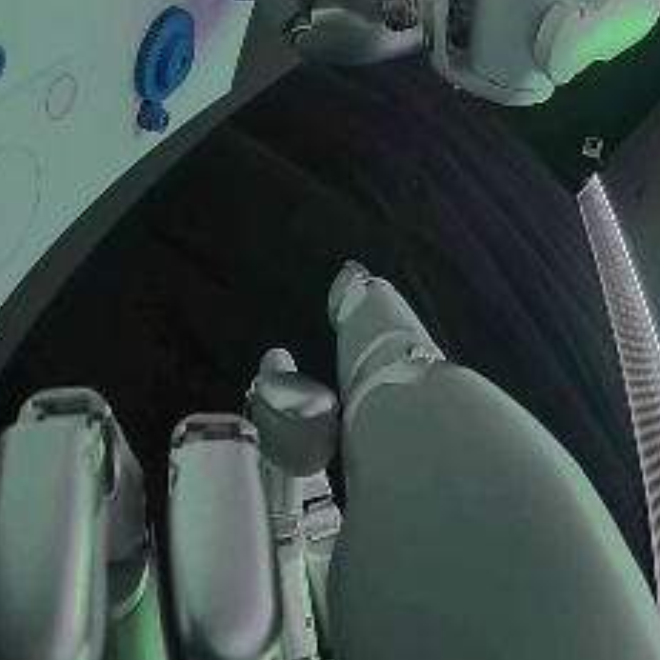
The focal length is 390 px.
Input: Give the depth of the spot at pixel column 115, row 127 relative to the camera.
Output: 270 millimetres
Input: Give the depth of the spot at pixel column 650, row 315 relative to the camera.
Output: 1604 millimetres
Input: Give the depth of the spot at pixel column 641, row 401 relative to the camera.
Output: 1387 millimetres
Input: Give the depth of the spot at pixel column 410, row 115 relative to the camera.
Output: 1494 millimetres
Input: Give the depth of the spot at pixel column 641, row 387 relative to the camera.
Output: 1427 millimetres
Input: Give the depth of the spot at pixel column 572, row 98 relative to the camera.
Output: 2563 millimetres
